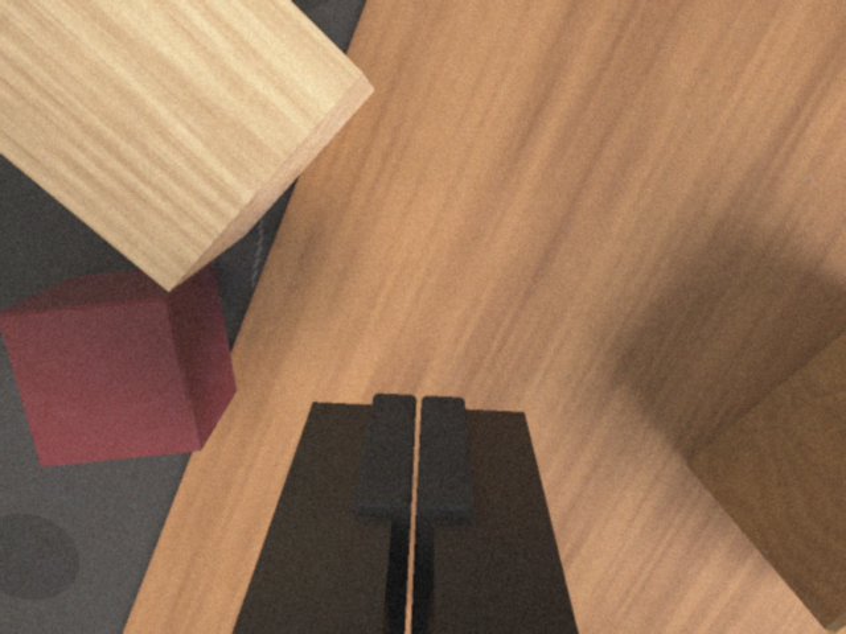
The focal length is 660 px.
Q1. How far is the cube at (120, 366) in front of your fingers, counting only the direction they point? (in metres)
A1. 0.010 m.

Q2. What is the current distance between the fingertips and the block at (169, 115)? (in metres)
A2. 0.060 m.

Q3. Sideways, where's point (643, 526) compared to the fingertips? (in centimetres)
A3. 5.2 cm right.

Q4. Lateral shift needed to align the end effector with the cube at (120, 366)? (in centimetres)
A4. 4.9 cm left.

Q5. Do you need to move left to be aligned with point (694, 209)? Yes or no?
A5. No.

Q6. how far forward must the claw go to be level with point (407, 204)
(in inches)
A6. 1.7 in.

